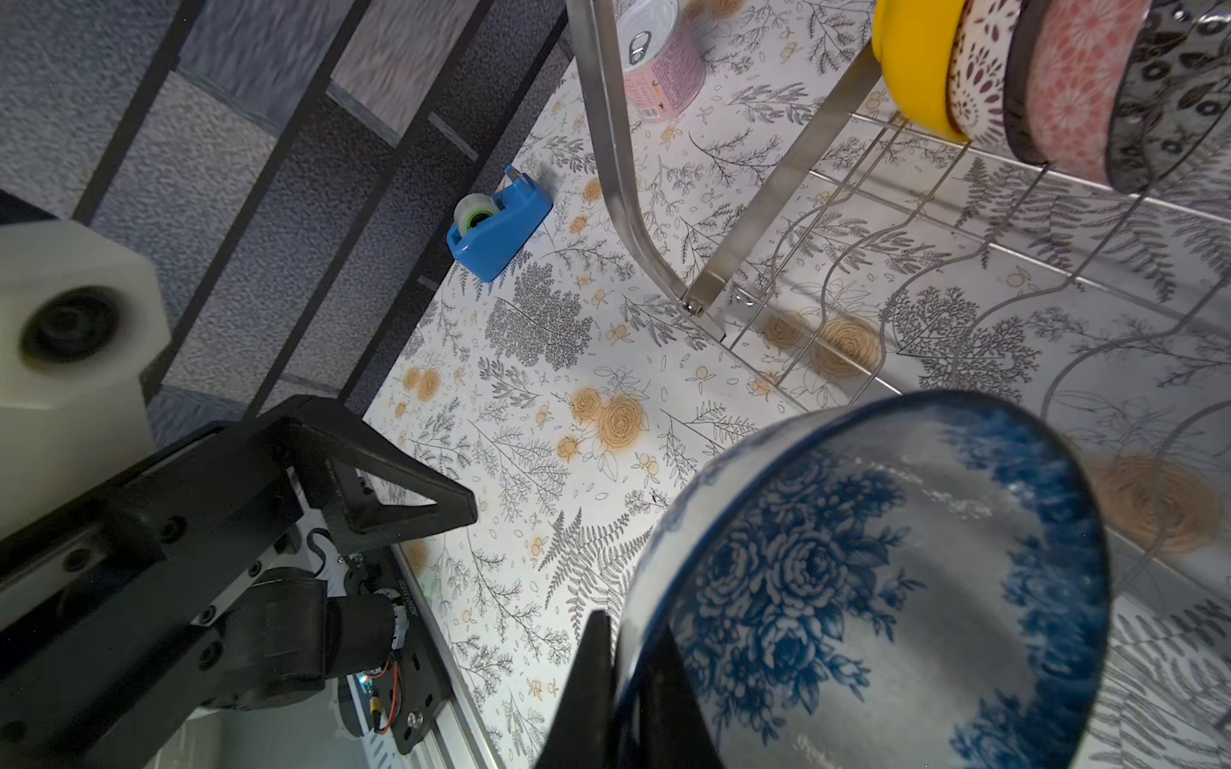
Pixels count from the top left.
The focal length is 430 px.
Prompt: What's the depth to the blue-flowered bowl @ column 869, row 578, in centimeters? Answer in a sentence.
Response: In camera coordinates, the blue-flowered bowl @ column 869, row 578 has a depth of 13.2 cm.

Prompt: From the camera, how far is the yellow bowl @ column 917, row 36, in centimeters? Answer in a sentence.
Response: In camera coordinates, the yellow bowl @ column 917, row 36 has a depth of 19.9 cm.

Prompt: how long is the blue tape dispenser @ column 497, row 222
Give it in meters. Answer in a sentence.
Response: In real life, the blue tape dispenser @ column 497, row 222 is about 0.114 m long.

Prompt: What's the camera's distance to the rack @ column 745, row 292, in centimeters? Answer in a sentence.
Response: Seen from the camera, the rack @ column 745, row 292 lies at a depth of 32.6 cm.

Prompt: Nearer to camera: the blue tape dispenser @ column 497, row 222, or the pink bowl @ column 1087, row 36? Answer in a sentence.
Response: Comparing the blue tape dispenser @ column 497, row 222 and the pink bowl @ column 1087, row 36, the smaller distance from the camera belongs to the pink bowl.

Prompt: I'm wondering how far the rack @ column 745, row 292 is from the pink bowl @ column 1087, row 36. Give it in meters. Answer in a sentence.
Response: The distance from the pink bowl @ column 1087, row 36 to the rack @ column 745, row 292 is 0.193 m.

